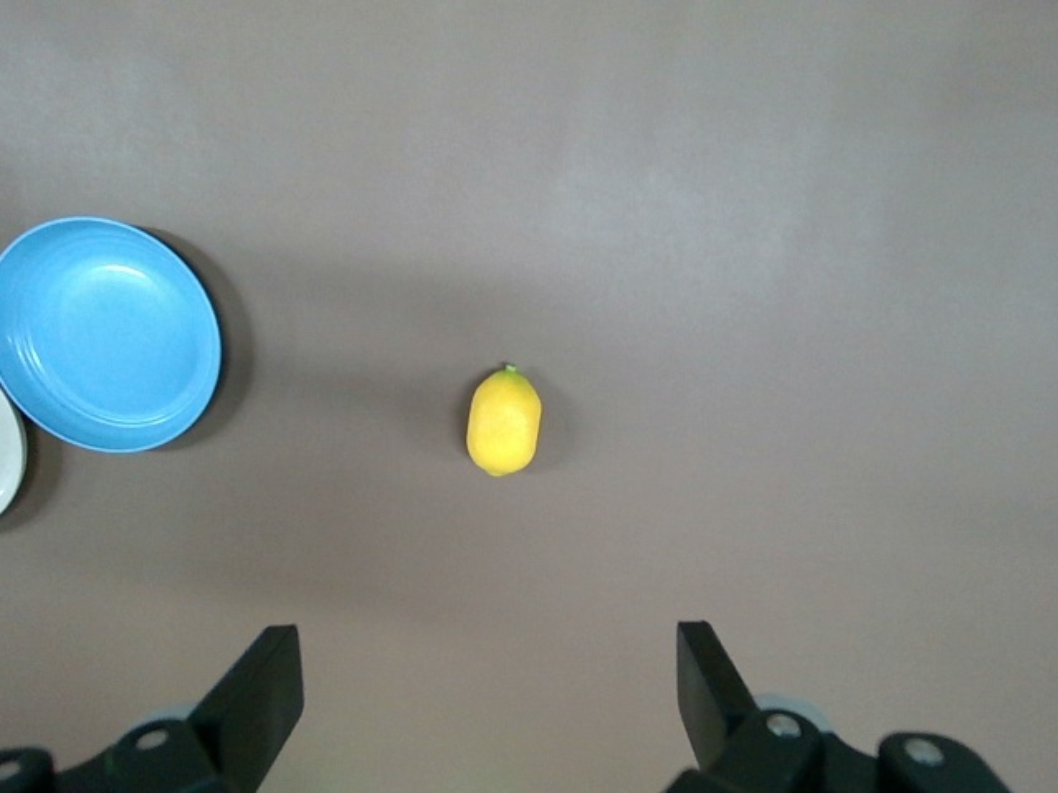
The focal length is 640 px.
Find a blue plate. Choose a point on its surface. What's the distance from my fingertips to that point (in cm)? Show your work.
Where the fingertips would meet: pixel (491, 631), depth ≈ 16.4 cm
Blue plate: pixel (108, 321), depth ≈ 54.7 cm
Ahead = object depth - fingertip depth = 54.7 - 16.4 = 38.3 cm
Right of the fingertips ≈ -35.6 cm
Down from the fingertips ≈ -12.7 cm
Total distance = sqrt(ahead^2 + right^2 + down^2) = sqrt(38.3^2 + (-35.6)^2 + (-12.7)^2) = 53.8 cm
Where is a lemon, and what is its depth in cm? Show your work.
Pixel: (505, 405)
Edges: (496, 475), (512, 366)
Apparent span = sqrt((512 - 496)^2 + (475 - 366)^2) = 110 px
Real span ≈ 9.1 cm
Distance = focal length * real span / apparent span = 640 * 9.1 / 110 = 52.9 cm
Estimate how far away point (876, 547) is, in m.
0.586
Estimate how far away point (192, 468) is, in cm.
58.7
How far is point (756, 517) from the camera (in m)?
0.583
